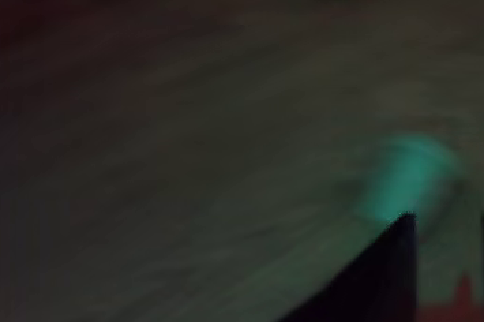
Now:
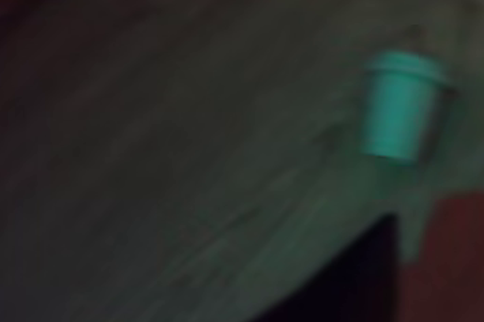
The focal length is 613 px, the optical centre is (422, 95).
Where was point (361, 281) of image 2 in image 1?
on the gripper
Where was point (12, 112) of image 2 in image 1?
[68, 81]
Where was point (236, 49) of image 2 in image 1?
[283, 88]
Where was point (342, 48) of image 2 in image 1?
[376, 116]
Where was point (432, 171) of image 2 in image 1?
[423, 253]
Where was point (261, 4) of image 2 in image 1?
[317, 55]
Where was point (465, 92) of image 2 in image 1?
[473, 190]
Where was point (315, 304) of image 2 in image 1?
on the gripper
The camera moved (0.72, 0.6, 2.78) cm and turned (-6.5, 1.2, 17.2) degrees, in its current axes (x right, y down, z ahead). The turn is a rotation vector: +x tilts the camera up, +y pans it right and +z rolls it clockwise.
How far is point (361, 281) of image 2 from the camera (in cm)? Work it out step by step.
In image 1: it moves with the camera, so can't triangulate
Estimated depth ≈ 9.5 cm
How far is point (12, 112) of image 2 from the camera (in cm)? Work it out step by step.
In image 1: (68, 81)
Lens distortion: small
Without the rotation = (68, 81) rotated by (6.5, -1.2, -17.2) degrees = (53, 120)
Parallax in x = 53 - 12 = 41 px
Pixels from centre = 53 - 422 = -369 px
Depth = (focal length · move right - pixels from centre · move ahead) / parallax = (613 · 0.72 - (-369) · 2.78) / 41 = (441.36 - (-1025.82)) / 41 = 1467.18 / 41 = 35.8 cm
